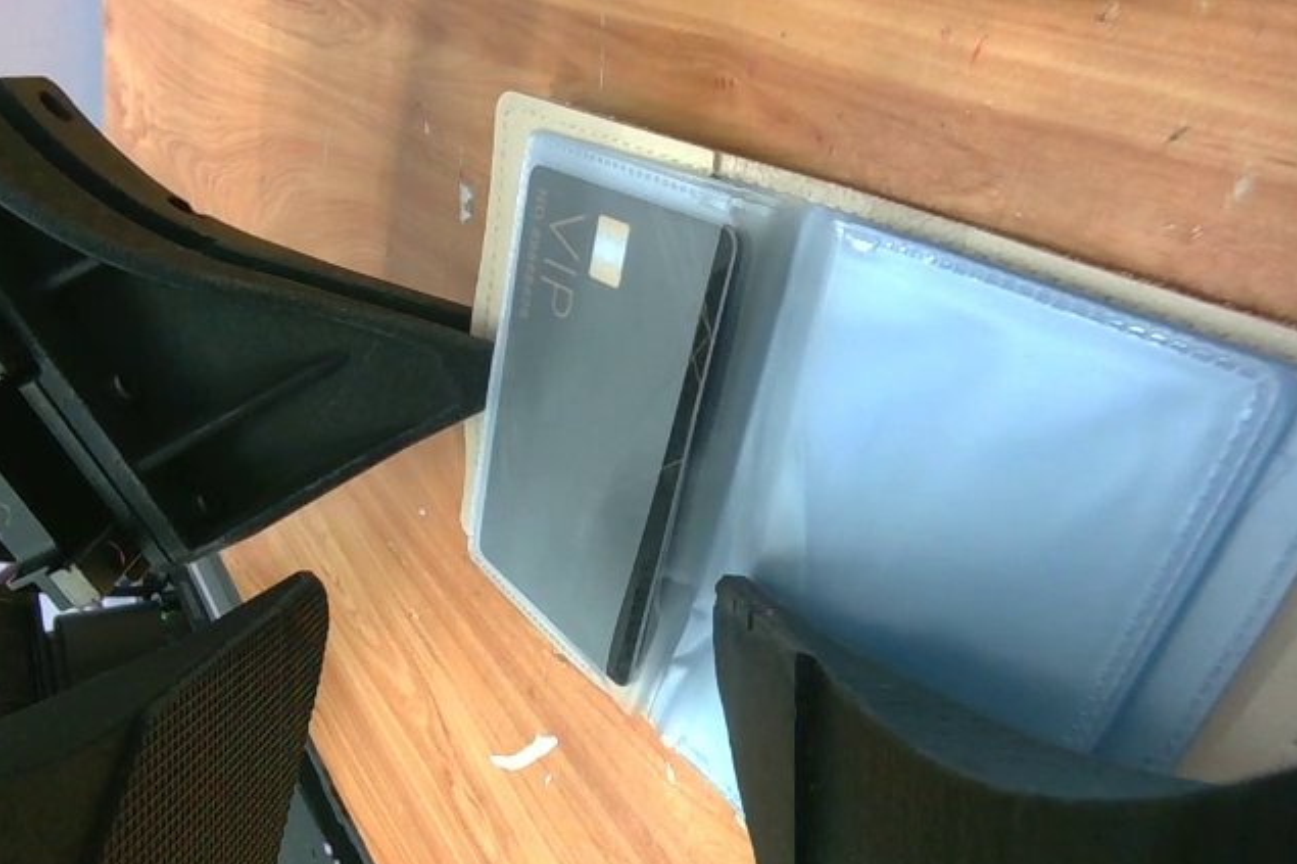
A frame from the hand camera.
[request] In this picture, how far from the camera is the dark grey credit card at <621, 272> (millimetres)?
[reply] 149
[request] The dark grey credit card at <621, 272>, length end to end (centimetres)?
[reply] 8.2
